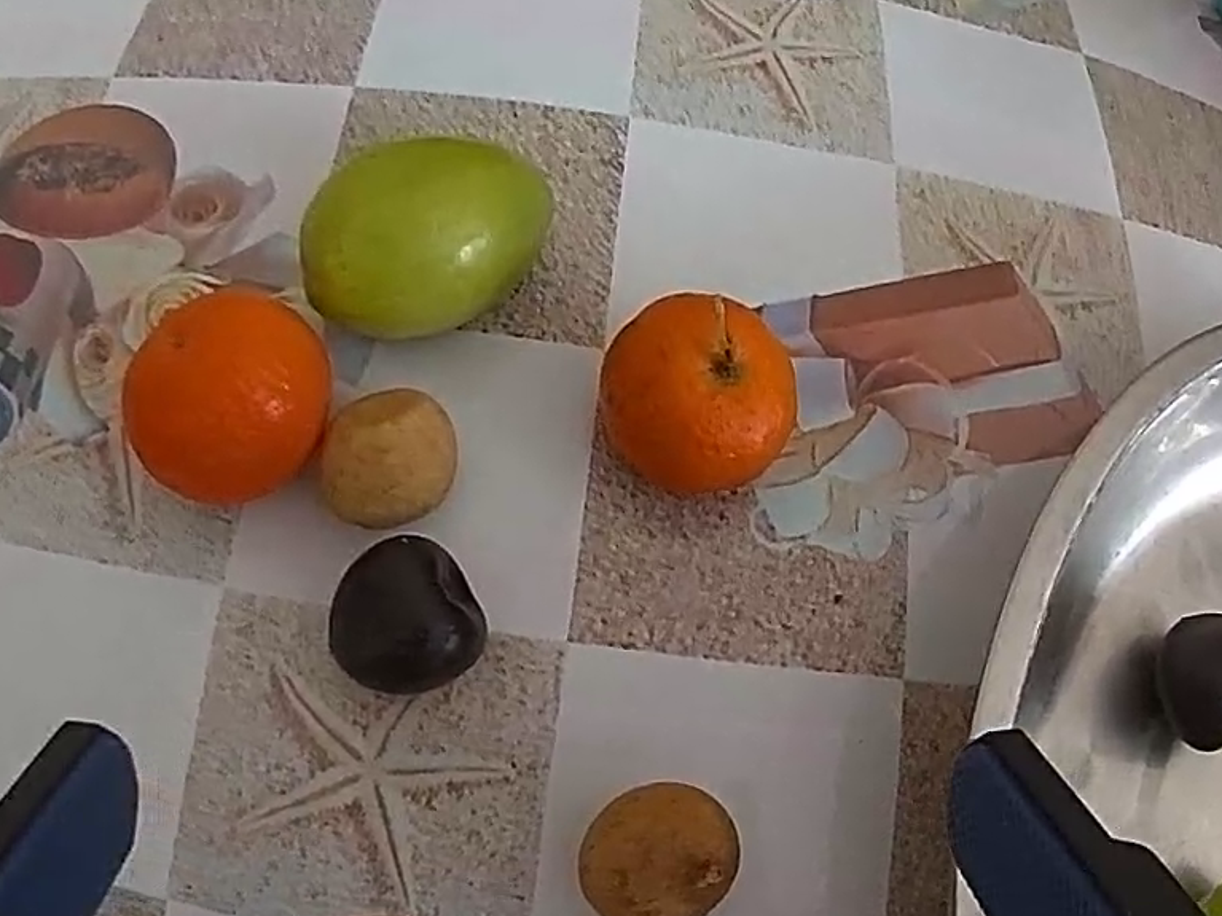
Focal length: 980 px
Query: Which object has less sideways clearance from the picture's right border, the green fruit at (423,231) or the small orange at (228,381)?
Result: the green fruit
Query: Which of the small orange at (228,381) or the green fruit at (423,231) does not have the other one to its right, from the camera's view?
Result: the green fruit
Query: Sorting by position in the frame with the lowest in the image listed first, which of the small orange at (228,381) or the green fruit at (423,231) comes first?
Result: the small orange
Query: Which way must the camera pan, right or left, for the small brown fruit at (387,446) to leave the frame without ever passing the middle?
Result: right
